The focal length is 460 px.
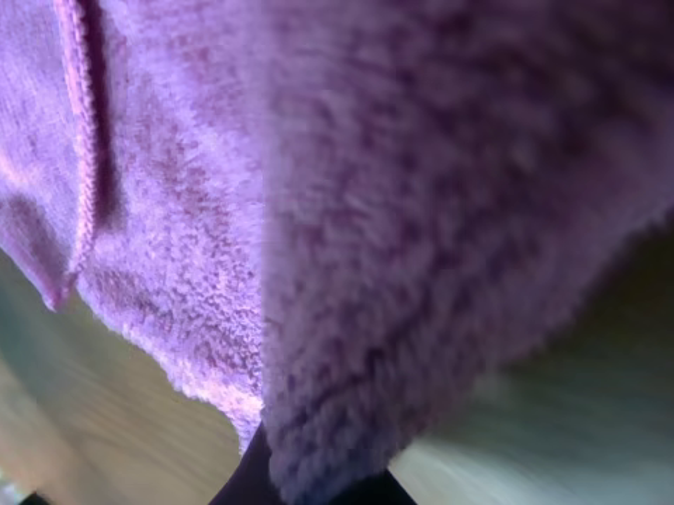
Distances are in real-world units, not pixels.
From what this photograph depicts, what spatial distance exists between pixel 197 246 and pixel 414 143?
2.15 inches

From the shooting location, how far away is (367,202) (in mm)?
70

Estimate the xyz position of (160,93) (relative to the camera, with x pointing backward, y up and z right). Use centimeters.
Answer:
(-8.3, 3.0, -3.3)

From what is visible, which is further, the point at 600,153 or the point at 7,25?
the point at 7,25

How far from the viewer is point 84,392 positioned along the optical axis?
194 mm

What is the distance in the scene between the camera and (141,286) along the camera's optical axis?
4.65 inches

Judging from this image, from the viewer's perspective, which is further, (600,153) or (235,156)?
(235,156)

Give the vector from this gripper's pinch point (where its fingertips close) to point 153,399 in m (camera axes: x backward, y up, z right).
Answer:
(-0.059, -0.017, -0.056)

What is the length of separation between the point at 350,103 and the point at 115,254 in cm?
8.5

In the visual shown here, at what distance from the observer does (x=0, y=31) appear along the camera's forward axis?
0.103 metres

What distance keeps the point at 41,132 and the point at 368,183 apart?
96 millimetres

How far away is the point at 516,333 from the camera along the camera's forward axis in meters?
0.067

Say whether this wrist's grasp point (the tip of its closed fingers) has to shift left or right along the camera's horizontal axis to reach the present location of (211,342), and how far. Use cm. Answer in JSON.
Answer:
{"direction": "left", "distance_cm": 2.3}

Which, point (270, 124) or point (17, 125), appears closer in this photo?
point (270, 124)

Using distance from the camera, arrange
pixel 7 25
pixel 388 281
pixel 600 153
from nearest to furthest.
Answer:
pixel 600 153
pixel 388 281
pixel 7 25

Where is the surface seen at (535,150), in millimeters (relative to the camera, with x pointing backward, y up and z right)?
(-56, 12, 23)

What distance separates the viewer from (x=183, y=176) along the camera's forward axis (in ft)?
0.293

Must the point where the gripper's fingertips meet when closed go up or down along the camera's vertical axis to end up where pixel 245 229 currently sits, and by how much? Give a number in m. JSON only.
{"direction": "up", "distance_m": 0.039}

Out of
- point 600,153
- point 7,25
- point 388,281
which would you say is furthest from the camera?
point 7,25

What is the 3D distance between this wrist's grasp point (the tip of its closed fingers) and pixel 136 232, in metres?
0.059

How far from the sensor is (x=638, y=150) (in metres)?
0.050

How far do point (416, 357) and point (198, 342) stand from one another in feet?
0.200

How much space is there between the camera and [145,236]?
10.7 centimetres

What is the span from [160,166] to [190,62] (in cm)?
2.4

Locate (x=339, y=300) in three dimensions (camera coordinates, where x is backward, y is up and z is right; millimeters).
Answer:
(-77, -8, 0)

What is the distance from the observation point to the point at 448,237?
0.216 ft
